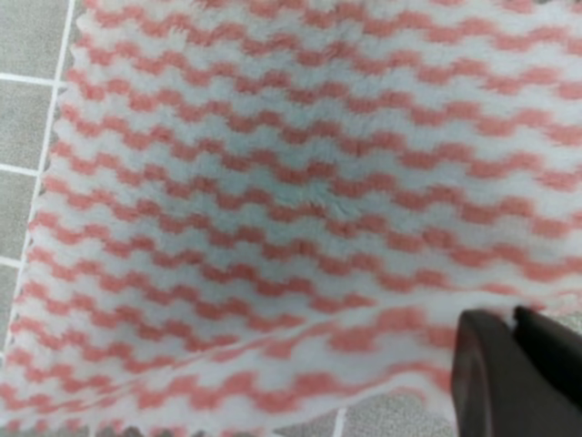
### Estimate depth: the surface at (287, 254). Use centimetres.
Close to 20.3 cm.

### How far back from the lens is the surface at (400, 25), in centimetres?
19.5 cm, roughly.

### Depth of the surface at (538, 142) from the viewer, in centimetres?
Roughly 18.2 cm.

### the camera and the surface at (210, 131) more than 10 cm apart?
yes

